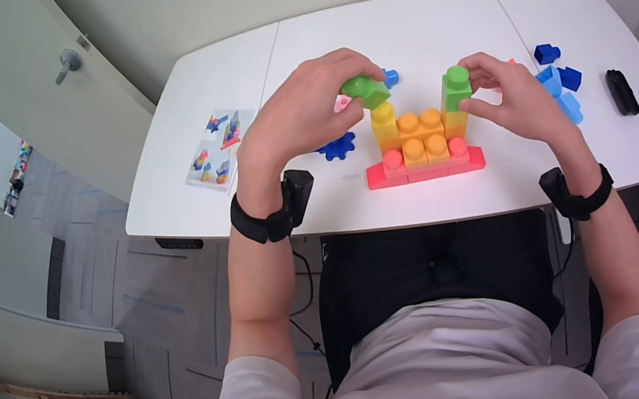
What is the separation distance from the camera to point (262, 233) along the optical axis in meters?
0.307

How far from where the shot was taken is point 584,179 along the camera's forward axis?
22.6 cm

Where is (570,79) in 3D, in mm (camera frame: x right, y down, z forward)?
(486, -223, 392)

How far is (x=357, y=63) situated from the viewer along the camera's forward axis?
274 mm

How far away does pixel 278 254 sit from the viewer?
332 mm

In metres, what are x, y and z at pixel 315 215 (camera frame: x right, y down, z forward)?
(-0.007, 0.028, 0.509)

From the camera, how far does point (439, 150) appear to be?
1.242ft

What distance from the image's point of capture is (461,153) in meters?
0.391

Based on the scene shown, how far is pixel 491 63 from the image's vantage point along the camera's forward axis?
0.880 feet

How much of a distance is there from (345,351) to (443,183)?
0.362 m

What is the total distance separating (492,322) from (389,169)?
0.904 feet

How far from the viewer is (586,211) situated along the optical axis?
24.0 centimetres

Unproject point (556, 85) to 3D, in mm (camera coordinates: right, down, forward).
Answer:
(426, -199, 385)

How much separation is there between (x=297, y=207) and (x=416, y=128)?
0.194m

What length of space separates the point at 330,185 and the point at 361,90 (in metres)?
0.230

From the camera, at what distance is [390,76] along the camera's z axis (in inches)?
20.14

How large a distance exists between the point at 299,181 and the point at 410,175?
0.606 feet

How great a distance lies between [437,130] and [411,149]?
4.8cm
